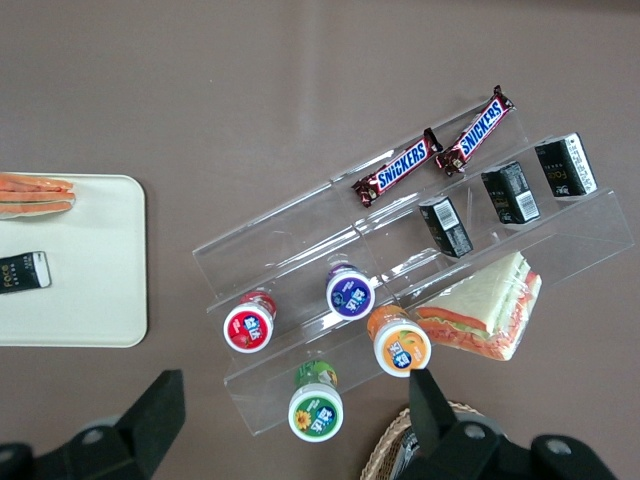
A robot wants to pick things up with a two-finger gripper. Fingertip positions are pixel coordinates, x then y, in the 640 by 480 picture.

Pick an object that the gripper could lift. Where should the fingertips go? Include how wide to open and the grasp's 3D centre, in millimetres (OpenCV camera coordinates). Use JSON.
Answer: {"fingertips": [[225, 306], [279, 335]], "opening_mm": 75, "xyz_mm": [-87, 97, 466]}

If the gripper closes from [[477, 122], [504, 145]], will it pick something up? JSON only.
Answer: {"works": false, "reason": "finger_hits_object"}

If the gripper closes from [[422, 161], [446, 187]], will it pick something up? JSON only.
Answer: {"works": false, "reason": "slips"}

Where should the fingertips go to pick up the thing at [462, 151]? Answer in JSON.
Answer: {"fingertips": [[459, 121], [485, 144]]}

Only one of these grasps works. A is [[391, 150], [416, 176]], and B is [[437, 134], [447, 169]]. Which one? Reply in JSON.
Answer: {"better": "A", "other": "slips"}

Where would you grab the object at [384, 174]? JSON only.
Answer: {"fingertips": [[385, 155], [406, 183]]}

